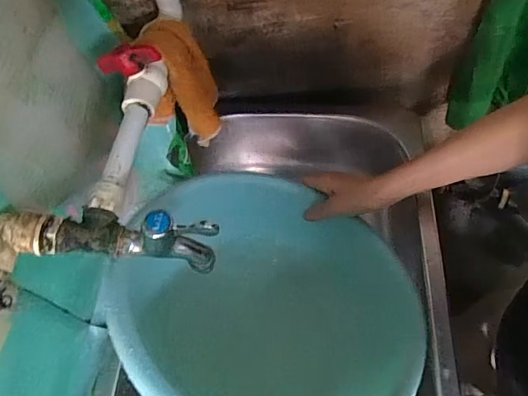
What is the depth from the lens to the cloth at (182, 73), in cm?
49.2
